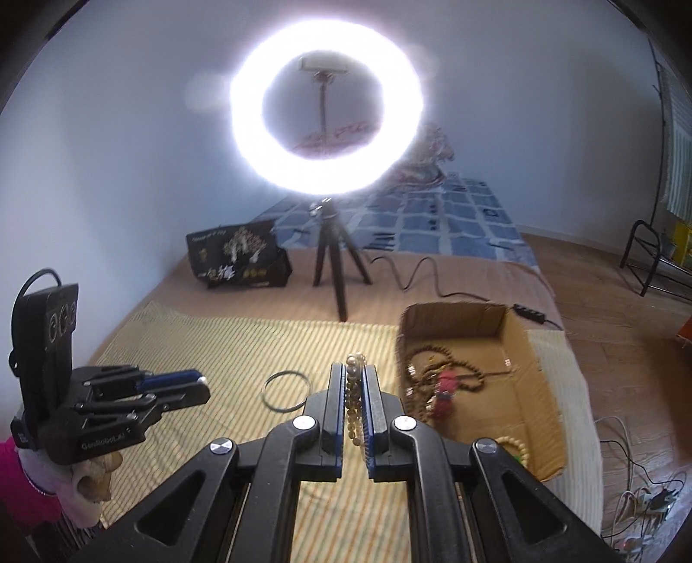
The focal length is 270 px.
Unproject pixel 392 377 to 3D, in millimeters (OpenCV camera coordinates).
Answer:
(61, 103, 345)

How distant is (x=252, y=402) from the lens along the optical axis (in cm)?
33.1

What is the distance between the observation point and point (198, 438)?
0.28 metres

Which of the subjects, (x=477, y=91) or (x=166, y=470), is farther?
(x=477, y=91)

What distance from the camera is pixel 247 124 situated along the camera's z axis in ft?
0.98

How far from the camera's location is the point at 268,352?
0.40 m

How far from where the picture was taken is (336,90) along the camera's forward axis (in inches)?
47.09

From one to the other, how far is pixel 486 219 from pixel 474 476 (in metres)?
0.95

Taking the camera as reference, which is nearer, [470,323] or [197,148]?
[470,323]

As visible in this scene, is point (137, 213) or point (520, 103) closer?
point (137, 213)

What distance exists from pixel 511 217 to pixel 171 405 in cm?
182.9

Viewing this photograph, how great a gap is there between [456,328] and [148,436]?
1.642ft

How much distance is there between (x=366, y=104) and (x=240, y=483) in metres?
1.65

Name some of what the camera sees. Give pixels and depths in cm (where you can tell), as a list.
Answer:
- pearl necklace (354,389)
- box (540,381): 24.3 cm

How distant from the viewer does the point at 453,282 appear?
1.674 feet

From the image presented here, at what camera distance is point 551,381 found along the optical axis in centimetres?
29.3

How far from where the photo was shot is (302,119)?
1190 mm

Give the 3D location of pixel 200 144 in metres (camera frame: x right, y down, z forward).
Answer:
(-0.479, -0.510, 0.661)
